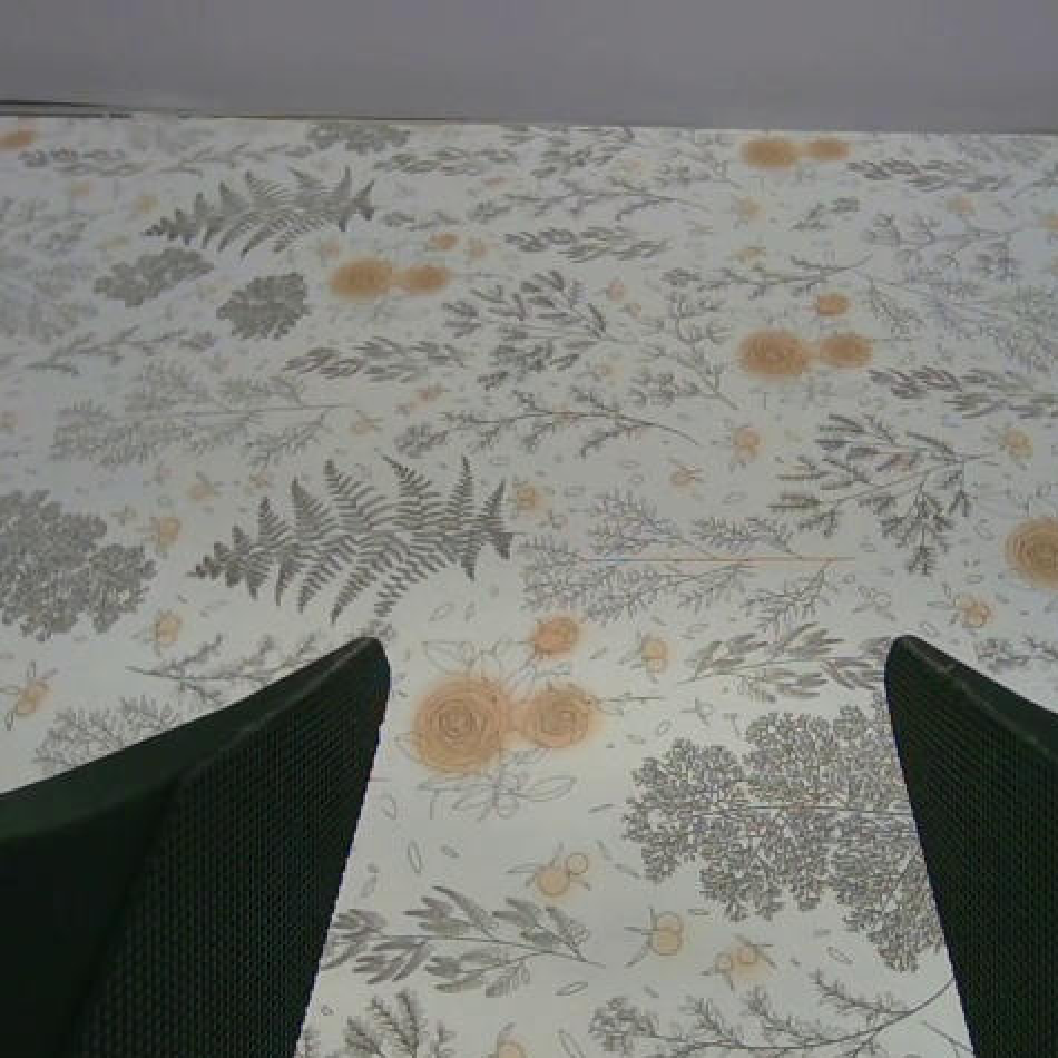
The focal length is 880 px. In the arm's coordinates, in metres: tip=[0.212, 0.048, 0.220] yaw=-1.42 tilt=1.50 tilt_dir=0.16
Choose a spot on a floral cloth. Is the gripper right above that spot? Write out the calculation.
Floral cloth: pixel (633, 424)
Going straight down, the gripper lands at: (668, 932)
Offset right in the image ≈ -0.016 m
Offset up in the image ≈ 0.253 m
Image right, in the arm's axes = (cos(yaw), sin(yaw)) = (cos(-1.42), sin(-1.42)) = (0.150, -0.989)
Image up, in the arm's axes = (-sin(yaw), cos(yaw)) = (0.989, 0.150)
Move = offset right × image right + offset up × image up = -0.016 × (0.150, -0.989) + 0.253 × (0.989, 0.150) = (0.248, 0.054) m
New position = tip + move = (0.212, 0.048) + (0.248, 0.054) = (0.460, 0.102) m
Distance to move = √(0.248² + 0.054²) = 0.254 m
Lined up (within 0.02 m)? 0.254 ≥ 0.02, so no
